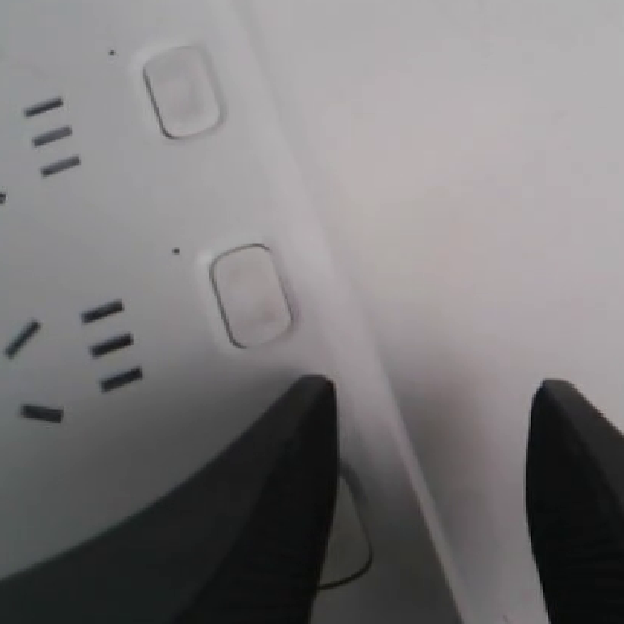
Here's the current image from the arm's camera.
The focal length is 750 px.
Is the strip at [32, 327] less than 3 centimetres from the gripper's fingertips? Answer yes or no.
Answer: no
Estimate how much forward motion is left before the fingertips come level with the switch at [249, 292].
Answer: roughly 25 millimetres
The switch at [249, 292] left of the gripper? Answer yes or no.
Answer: yes
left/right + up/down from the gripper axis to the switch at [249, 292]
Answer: left: 32 millimetres, then up: 21 millimetres
